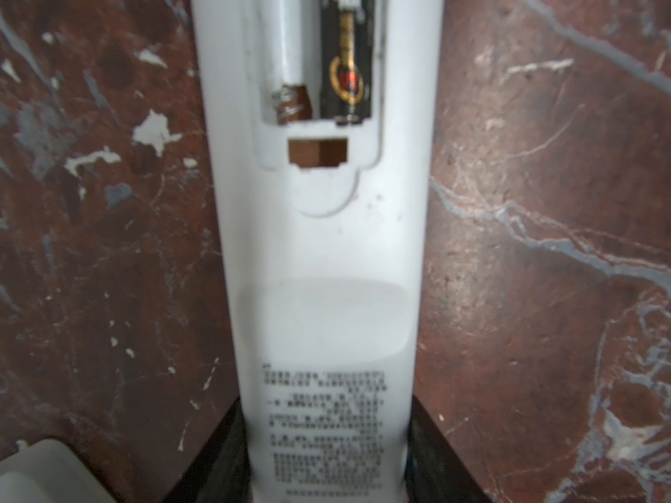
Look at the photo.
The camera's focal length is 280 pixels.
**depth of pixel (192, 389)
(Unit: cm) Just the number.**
9.8

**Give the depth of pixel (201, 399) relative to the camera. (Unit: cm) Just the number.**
9.9

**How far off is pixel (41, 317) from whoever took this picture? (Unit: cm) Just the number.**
9.1

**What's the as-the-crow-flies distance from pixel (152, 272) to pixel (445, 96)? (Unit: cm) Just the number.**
9.5

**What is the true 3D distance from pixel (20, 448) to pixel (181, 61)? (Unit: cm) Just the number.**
14.8

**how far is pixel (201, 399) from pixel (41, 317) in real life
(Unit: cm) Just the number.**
5.8

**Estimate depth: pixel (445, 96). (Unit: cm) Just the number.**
7.1

